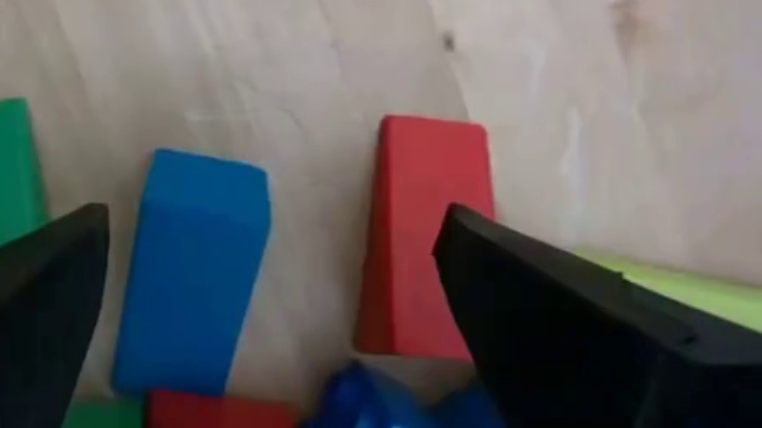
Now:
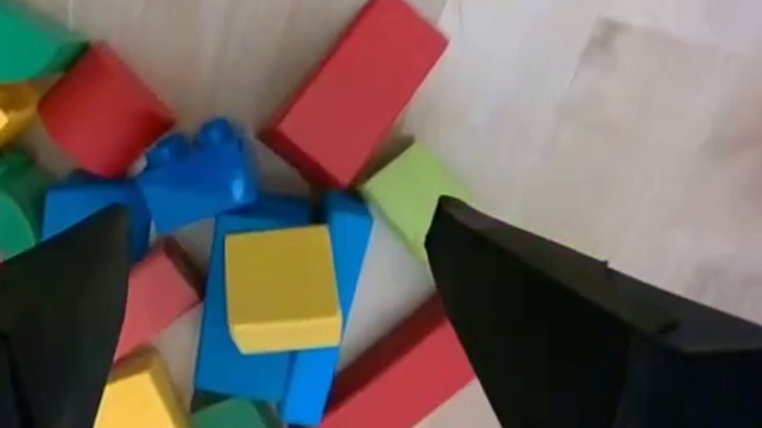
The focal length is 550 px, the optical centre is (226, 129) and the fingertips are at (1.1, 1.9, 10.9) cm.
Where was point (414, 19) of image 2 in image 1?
[440, 124]
